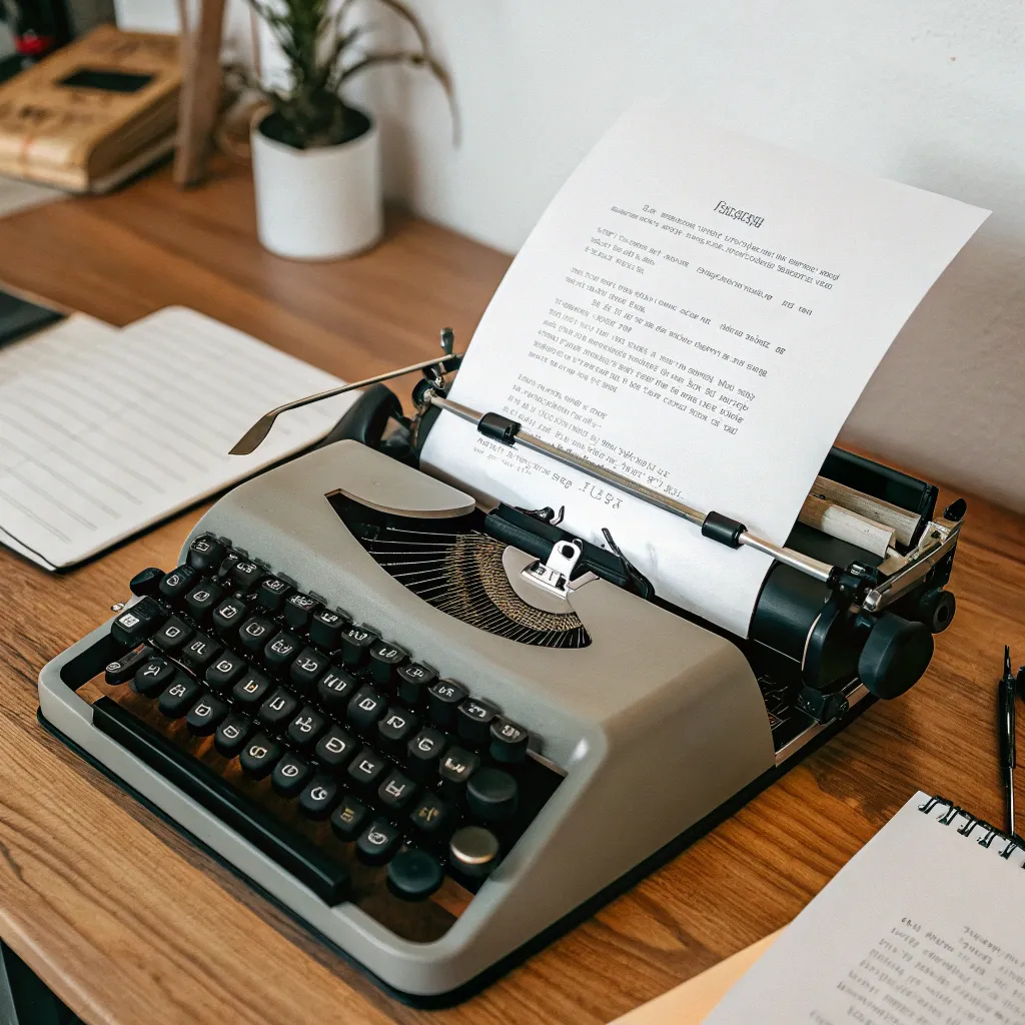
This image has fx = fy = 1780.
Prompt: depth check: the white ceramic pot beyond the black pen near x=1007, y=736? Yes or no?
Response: Yes.

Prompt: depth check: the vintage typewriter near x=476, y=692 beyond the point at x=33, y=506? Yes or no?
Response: No.

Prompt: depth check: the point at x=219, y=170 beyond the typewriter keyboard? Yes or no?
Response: Yes.

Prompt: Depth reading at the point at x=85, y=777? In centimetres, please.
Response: 79.4cm.

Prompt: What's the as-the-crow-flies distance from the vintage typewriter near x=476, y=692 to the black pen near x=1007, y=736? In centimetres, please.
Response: 26.4cm.

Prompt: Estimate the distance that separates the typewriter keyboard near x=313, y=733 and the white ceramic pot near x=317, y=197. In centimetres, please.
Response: 56.2cm.

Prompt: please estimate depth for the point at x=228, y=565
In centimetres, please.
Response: 82.6cm.

